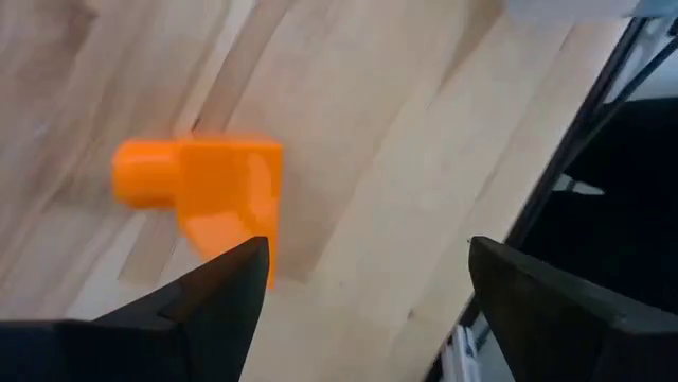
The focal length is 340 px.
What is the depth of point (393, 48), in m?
0.173
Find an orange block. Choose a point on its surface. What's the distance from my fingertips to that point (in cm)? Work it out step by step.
Where the fingertips would meet: pixel (373, 254), depth ≈ 11.0 cm
Orange block: pixel (206, 175), depth ≈ 12.4 cm
Forward = object depth - fingertip depth = 12.4 - 11.0 = 1.4 cm
Right of the fingertips ≈ -5.9 cm
Down from the fingertips ≈ -2.6 cm
Total distance = √(forward² + right² + down²) = √(1.4² + (-5.9)² + (-2.6)²) = 6.6 cm
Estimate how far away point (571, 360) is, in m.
0.066
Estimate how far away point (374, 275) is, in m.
0.213
